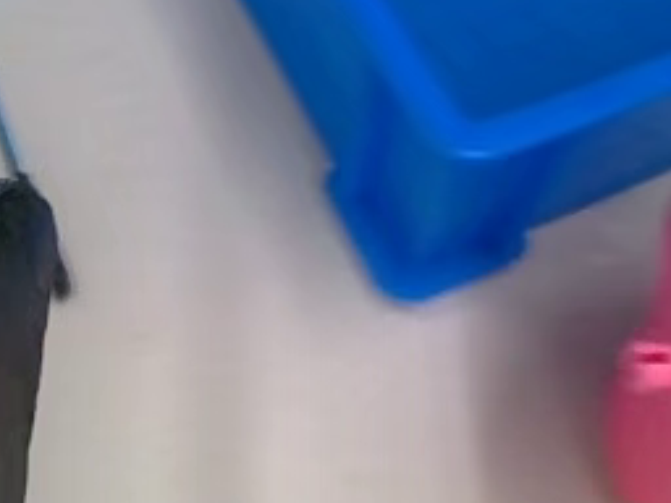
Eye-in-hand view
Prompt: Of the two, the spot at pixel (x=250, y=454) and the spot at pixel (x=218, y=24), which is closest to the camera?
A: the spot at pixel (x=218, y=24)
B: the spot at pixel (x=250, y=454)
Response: B

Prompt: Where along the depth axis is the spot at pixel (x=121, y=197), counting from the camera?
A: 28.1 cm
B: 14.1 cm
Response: A

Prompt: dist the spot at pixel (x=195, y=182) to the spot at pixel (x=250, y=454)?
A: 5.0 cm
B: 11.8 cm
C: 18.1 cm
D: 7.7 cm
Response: D

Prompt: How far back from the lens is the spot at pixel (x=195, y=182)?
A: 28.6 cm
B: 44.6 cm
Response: A

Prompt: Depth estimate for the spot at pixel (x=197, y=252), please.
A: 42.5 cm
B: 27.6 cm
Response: B

